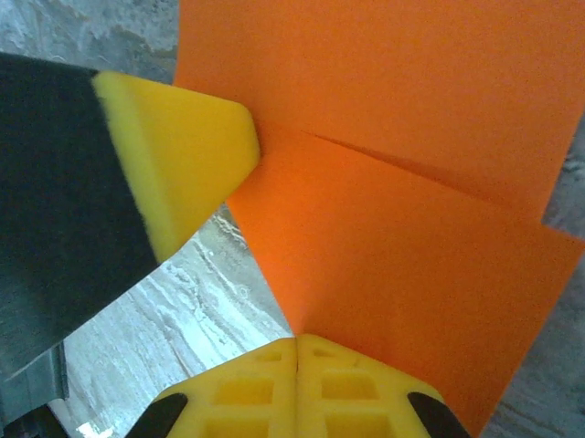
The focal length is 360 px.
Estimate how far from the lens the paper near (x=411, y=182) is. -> approx. 69 millimeters
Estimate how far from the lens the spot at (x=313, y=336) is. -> approx. 89 millimeters
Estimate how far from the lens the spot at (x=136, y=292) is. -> approx. 158 millimeters
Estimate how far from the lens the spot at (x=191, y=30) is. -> approx. 99 millimeters
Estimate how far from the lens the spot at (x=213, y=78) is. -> approx. 98 millimeters
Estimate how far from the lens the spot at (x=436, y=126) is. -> approx. 65 millimeters
